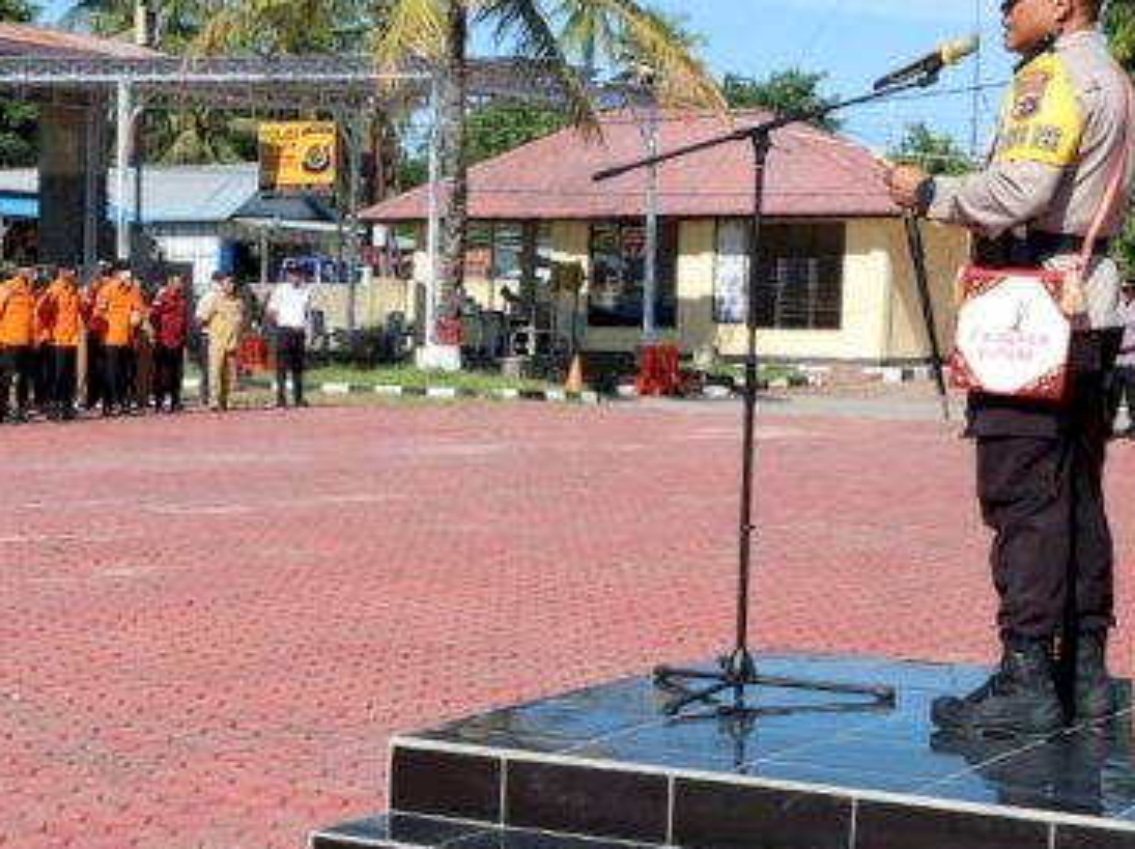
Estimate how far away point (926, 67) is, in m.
6.242
